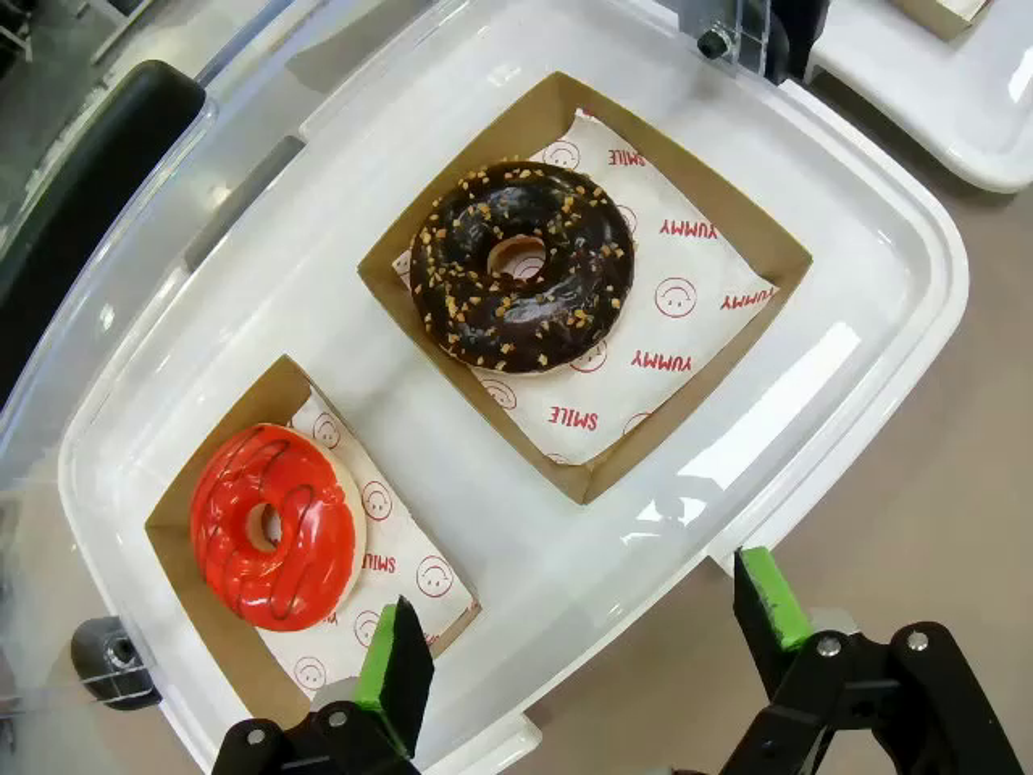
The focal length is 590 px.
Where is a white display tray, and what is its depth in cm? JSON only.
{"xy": [560, 572], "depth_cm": 23.5}
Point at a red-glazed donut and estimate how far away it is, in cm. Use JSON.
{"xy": [281, 588], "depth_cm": 22.7}
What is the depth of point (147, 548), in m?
0.287
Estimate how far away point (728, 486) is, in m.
0.220
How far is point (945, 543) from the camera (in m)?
0.203
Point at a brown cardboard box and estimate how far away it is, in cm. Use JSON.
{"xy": [539, 117], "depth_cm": 24.3}
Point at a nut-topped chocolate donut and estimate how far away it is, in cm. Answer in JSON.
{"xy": [501, 322], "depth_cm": 21.7}
